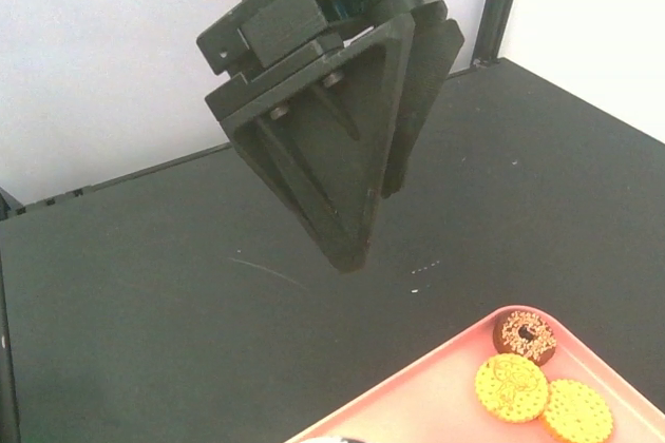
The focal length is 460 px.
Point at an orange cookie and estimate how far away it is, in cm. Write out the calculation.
Position in the image: (511, 381)
Edge pixels: (493, 415), (530, 360)
Size in pixels = sqrt((530 - 493)^2 + (415 - 360)^2) = 66 px
Real size: about 4.7 cm
Distance = focal length * real size / size in pixels = 460 * 4.7 / 66 = 32.8 cm
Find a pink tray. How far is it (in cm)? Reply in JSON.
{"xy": [420, 416], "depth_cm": 31.4}
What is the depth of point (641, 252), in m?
0.425
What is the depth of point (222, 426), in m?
0.313
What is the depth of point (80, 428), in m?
0.312
